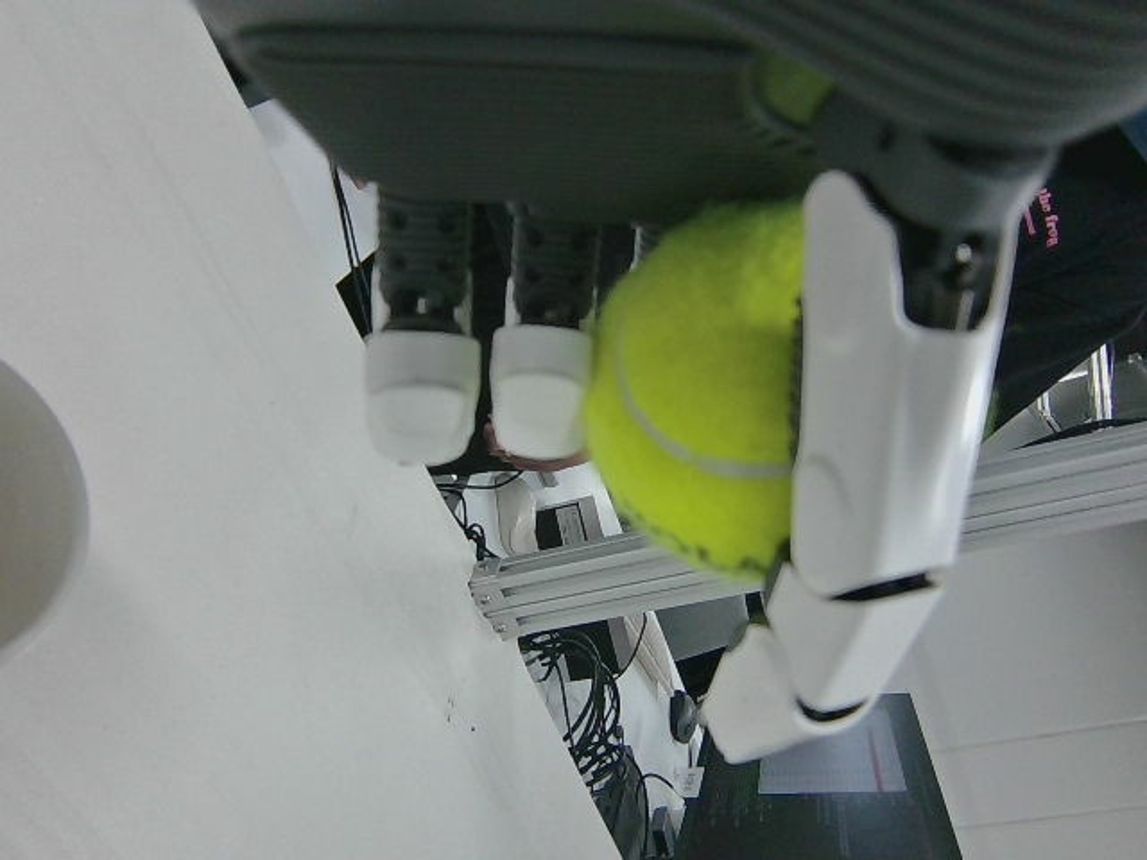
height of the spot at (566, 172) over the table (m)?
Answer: 0.287 metres.
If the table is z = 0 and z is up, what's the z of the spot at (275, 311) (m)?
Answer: 0.000 metres.
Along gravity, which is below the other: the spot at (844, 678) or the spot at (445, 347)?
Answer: The spot at (445, 347).
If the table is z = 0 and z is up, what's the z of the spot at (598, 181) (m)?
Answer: 0.290 metres.
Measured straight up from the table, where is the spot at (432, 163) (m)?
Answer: 0.274 metres.
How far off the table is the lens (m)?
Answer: 0.308 metres.
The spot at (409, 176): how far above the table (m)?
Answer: 0.270 metres.
